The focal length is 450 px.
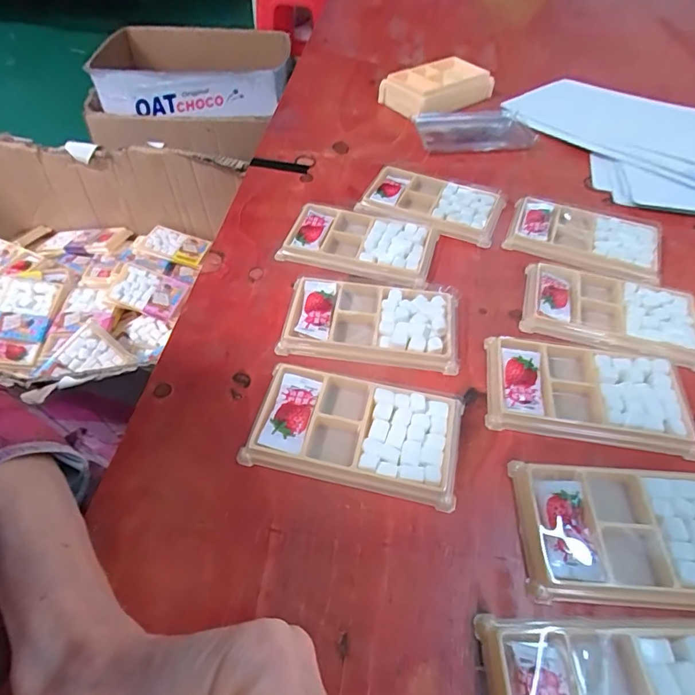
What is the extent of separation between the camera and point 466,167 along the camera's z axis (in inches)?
21.07

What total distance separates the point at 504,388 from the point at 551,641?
152mm

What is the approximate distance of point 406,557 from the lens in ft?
0.840

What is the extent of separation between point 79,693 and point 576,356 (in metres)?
0.341

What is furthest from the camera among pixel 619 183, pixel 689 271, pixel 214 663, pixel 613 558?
pixel 619 183

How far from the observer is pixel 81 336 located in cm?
56.8

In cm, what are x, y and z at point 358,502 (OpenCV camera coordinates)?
(0.7, 9.5, 27.9)

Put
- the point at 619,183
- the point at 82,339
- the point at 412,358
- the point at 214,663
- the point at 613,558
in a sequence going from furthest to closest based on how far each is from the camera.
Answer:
the point at 82,339
the point at 619,183
the point at 412,358
the point at 613,558
the point at 214,663

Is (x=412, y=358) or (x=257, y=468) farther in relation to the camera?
(x=412, y=358)

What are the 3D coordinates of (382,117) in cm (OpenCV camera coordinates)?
(4.7, -30.8, 60.6)

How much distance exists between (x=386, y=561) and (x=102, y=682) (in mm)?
156

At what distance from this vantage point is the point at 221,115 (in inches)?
52.91

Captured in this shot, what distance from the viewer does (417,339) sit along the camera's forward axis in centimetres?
34.7

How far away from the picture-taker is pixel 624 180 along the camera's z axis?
50.3 centimetres

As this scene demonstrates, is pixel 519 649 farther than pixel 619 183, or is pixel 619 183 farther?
pixel 619 183

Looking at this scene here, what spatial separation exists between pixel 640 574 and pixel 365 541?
0.490ft

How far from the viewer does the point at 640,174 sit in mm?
503

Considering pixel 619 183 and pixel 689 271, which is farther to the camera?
pixel 619 183

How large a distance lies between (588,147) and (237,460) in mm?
537

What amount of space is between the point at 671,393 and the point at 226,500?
0.311m

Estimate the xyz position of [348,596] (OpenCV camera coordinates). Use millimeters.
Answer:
(1, 136, 248)

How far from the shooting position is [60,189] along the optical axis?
73.7 centimetres

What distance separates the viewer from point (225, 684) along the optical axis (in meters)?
0.125
